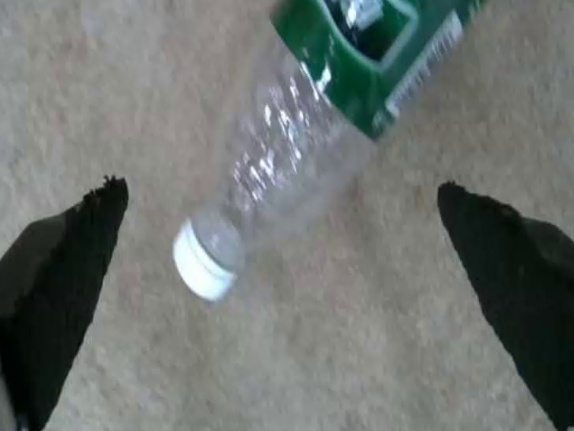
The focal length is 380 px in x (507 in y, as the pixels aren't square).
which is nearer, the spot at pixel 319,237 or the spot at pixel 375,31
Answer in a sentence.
Of the spot at pixel 319,237 and the spot at pixel 375,31, the lower depth value goes to the spot at pixel 375,31.
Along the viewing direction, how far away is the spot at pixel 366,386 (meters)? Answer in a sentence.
The distance between the lens and the spot at pixel 366,386 is 0.228 metres.
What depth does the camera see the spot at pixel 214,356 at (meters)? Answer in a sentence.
By my estimate, the spot at pixel 214,356 is 0.236 metres from the camera.
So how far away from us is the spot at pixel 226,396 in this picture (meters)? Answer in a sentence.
The distance between the lens and the spot at pixel 226,396 is 0.239 metres.
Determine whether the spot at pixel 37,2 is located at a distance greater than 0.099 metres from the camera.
yes
